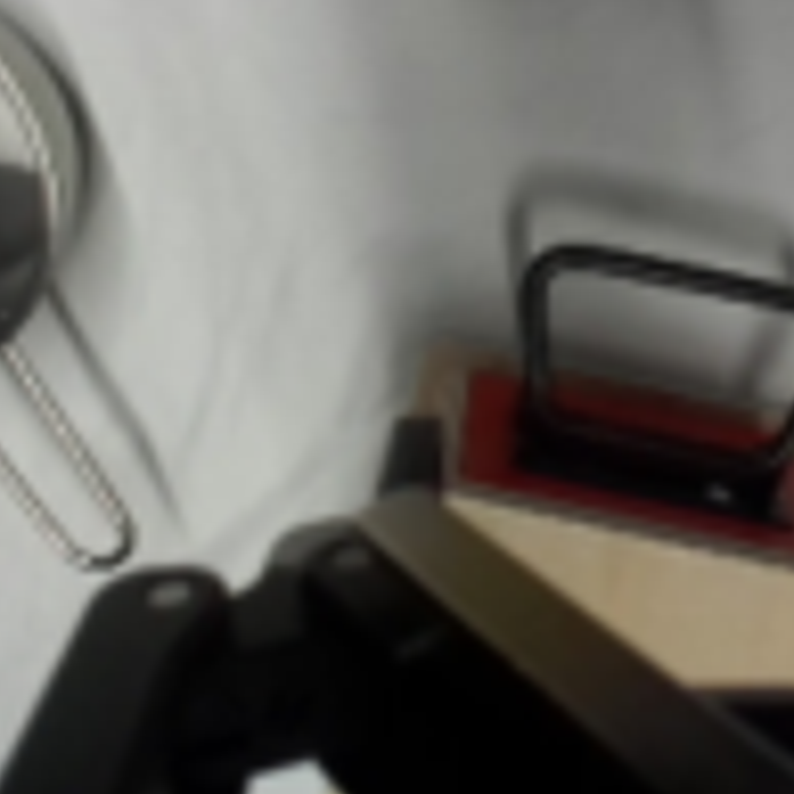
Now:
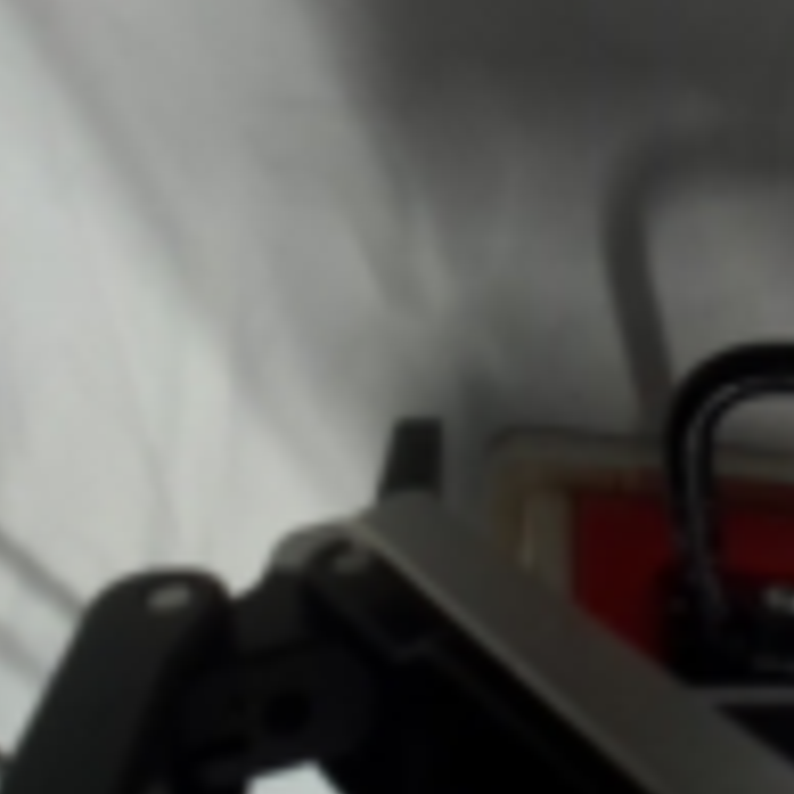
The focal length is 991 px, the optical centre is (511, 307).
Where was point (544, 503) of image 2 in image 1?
[452, 376]
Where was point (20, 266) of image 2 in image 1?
[171, 196]
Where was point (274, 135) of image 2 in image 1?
[331, 137]
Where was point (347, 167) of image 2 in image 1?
[368, 160]
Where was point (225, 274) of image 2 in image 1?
[288, 215]
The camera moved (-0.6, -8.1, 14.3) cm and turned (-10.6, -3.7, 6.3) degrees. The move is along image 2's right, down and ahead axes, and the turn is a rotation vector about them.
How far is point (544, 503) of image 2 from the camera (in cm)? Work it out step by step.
In image 1: (452, 376)
Lens distortion: small
Without the rotation = (452, 376) rotated by (10.6, 3.7, -6.3) degrees = (514, 195)
Shift in y = 195 − 503 = -308 px
Pixels from centre = 195 − 307 = -112 px
Depth = (focal length × move down − pixels from centre × move ahead) ÷ shift = (991 × (-8.1) − (-112) × 14.3) ÷ (-308) = (-8027.1 − (-1601.6)) ÷ (-308) = -6425.5 ÷ (-308) = 20.9 cm
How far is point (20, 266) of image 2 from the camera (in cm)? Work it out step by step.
In image 1: (171, 196)
Lens distortion: small
Without the rotation = (171, 196) rotated by (10.6, 3.7, -6.3) degrees = (210, 45)
Shift in y = 45 − 266 = -221 px
Pixels from centre = 45 − 307 = -262 px
Depth = (focal length × move down − pixels from centre × move ahead) ÷ shift = (991 × (-8.1) − (-262) × 14.3) ÷ (-221) = (-8027.1 − (-3746.6)) ÷ (-221) = -4280.5 ÷ (-221) = 19.4 cm
